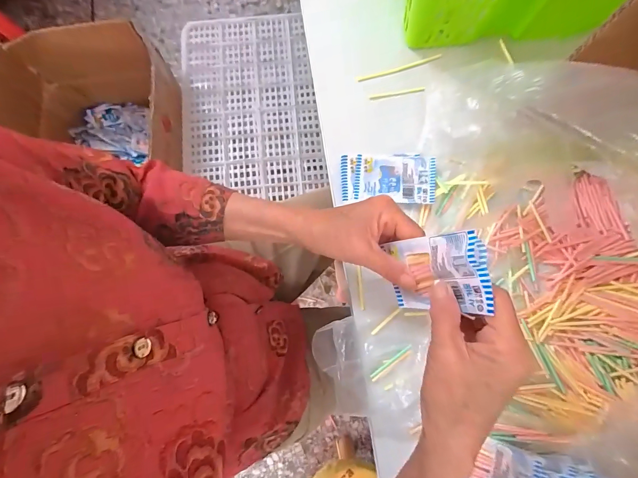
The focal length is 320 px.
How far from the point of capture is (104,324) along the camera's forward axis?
8.82 inches

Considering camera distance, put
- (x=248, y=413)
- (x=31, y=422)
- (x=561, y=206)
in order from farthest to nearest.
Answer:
1. (x=561, y=206)
2. (x=248, y=413)
3. (x=31, y=422)

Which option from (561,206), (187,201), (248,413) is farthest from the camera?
(561,206)

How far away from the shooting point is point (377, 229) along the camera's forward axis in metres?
0.282

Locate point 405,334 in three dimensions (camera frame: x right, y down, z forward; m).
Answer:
(0.106, 0.118, 0.392)

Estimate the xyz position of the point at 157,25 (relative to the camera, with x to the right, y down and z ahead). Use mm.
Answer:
(-613, -811, 1204)

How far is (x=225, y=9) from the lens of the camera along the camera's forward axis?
1204mm

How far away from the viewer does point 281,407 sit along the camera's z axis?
0.451 m

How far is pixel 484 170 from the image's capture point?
0.420 m

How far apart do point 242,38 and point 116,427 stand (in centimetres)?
95.6

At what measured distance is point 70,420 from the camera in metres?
0.183

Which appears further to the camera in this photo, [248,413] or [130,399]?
[248,413]

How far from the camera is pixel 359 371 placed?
1.246ft

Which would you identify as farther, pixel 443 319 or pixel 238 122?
pixel 238 122

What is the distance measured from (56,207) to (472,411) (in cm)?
31.3

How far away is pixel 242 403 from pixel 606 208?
0.506 meters

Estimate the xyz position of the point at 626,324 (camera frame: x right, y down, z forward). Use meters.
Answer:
(0.356, 0.099, 0.367)

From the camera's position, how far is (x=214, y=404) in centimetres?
27.4

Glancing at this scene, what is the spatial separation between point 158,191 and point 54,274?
0.425ft

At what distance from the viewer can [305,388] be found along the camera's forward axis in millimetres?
476

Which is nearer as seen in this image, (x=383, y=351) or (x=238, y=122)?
(x=383, y=351)

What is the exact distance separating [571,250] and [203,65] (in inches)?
36.41

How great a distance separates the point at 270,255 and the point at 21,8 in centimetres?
150.7
